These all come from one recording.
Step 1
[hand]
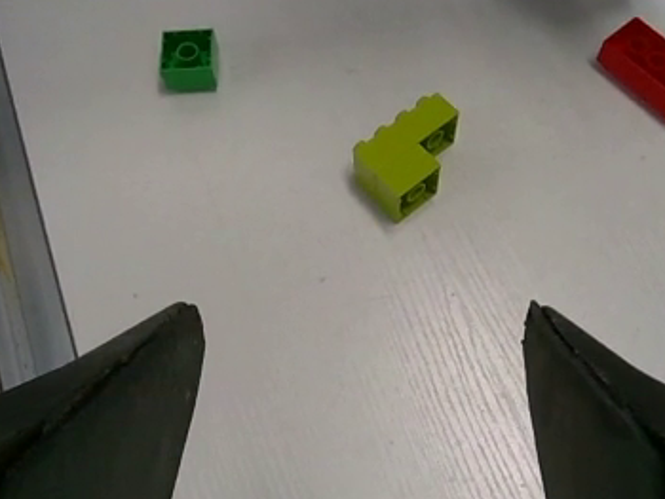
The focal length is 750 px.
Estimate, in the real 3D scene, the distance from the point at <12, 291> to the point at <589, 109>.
roughly 35.5 centimeters

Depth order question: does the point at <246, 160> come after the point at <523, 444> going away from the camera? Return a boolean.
true

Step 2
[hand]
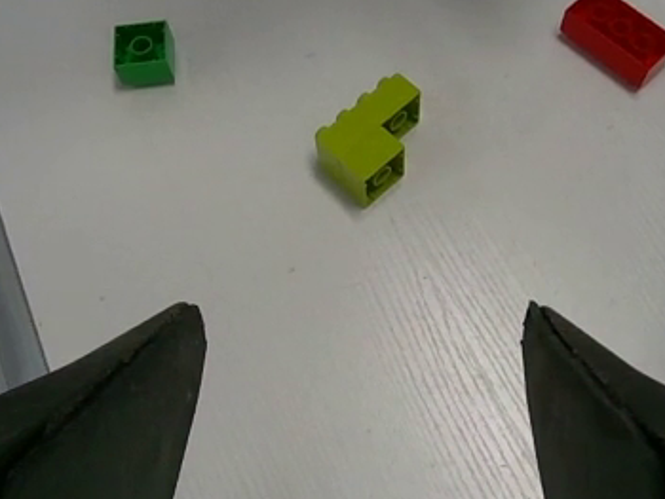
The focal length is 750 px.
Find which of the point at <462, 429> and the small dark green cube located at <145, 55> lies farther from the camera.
That's the small dark green cube located at <145, 55>.

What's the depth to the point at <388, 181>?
The camera is 42.1 centimeters from the point at <388, 181>.

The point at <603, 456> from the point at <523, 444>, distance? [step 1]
29.0 centimeters or so.

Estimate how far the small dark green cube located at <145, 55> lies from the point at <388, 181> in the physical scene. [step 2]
About 16.5 centimeters apart.

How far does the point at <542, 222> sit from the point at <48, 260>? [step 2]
Approximately 27.4 centimeters.

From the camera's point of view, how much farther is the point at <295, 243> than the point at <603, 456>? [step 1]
Something like 32.9 centimeters.

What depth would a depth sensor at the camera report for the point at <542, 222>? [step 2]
40.9 centimeters.

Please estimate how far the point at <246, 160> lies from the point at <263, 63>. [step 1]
~7.3 centimeters

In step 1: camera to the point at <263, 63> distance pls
Its depth is about 48.1 centimeters.

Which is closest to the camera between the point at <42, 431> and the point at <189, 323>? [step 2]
That would be the point at <42, 431>.

